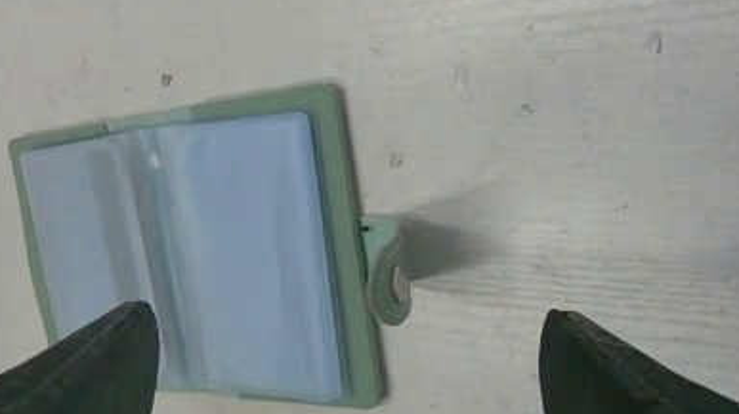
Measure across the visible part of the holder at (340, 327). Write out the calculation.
Real size ≈ 10.2 cm
Edge pixels: (189, 108), (239, 396)
Apparent size = √((239 - 189)² + (396 - 108)²) = 292 px
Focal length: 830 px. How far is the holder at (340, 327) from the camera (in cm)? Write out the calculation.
Distance = focal length × real size / apparent size = 830 × 10.2 / 292 = 29.0 cm
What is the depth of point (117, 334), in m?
0.123
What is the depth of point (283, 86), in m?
0.266
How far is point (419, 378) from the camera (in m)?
0.261
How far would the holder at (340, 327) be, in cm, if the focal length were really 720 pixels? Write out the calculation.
Distance = focal length × real size / apparent size = 720 × 10.2 / 292 = 25.2 cm
